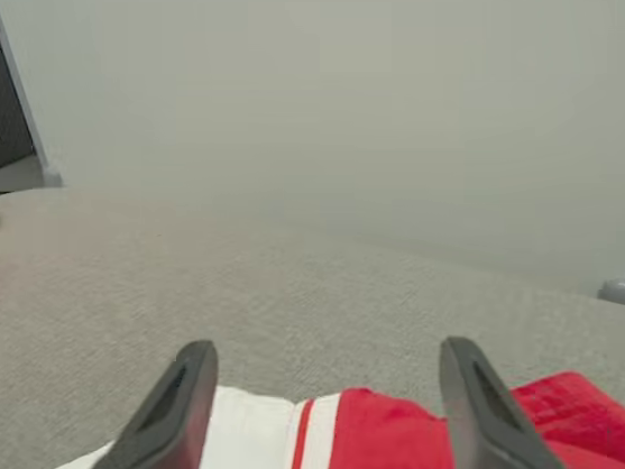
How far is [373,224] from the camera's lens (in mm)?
720

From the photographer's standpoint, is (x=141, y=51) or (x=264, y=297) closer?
(x=264, y=297)

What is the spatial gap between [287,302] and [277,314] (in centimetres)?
1.7

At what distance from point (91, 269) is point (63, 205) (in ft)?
0.509

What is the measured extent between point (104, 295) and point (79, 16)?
0.612 meters

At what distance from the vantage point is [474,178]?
0.630 meters

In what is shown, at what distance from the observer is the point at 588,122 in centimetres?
55.2

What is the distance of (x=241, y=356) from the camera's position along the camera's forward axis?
12.26 inches

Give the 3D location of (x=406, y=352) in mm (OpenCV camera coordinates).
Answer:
(52, 66, 304)

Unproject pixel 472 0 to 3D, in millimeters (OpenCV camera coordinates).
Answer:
(156, -226, 568)

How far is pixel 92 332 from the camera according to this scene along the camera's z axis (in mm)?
352

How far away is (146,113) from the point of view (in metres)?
0.857

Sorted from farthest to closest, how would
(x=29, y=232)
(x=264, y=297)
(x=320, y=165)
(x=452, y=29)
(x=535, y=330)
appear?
(x=320, y=165)
(x=452, y=29)
(x=29, y=232)
(x=264, y=297)
(x=535, y=330)

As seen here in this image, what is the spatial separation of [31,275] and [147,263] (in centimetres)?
8.9

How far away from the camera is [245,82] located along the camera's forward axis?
74.4 cm

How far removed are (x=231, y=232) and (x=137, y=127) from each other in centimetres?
47.8

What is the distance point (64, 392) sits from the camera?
295 mm

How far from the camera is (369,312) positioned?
352mm

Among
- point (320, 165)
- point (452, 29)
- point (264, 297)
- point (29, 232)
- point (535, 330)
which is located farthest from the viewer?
point (320, 165)

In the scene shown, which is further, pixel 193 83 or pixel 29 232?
pixel 193 83

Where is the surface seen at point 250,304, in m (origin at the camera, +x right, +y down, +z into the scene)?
(-0.042, 0.047, 0.370)

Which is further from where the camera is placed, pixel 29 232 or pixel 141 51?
pixel 141 51

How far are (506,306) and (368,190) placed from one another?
1.222 feet
